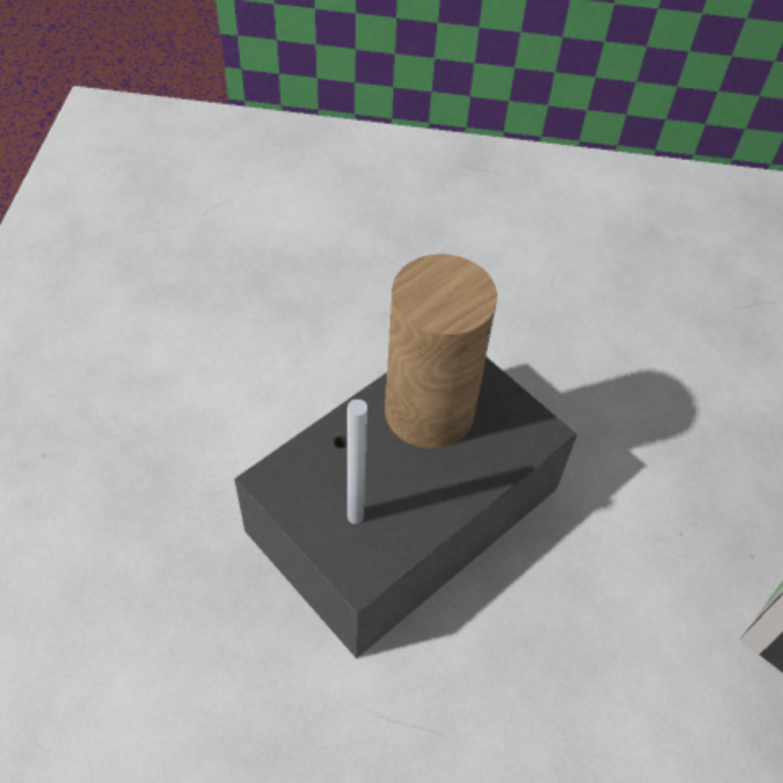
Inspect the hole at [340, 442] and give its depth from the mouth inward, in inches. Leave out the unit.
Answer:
0.2
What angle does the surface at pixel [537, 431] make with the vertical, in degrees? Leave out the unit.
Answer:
90
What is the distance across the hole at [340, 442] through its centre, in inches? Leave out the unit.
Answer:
0.2
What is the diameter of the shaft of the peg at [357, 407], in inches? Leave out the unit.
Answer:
0.2
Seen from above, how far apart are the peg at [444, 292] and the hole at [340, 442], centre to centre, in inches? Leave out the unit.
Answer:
1.4
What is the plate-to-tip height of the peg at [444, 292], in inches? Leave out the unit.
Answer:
2.5
